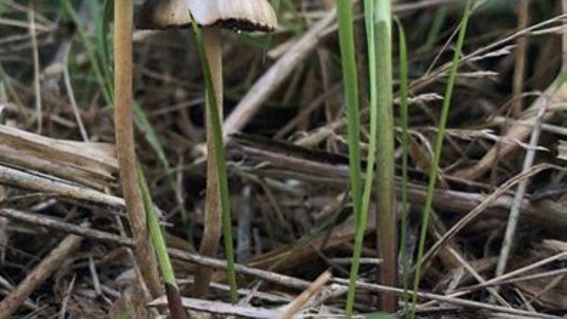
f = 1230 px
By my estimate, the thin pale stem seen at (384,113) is 11.3 inches from the camera.
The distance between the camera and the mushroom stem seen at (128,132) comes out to 11.4 inches.
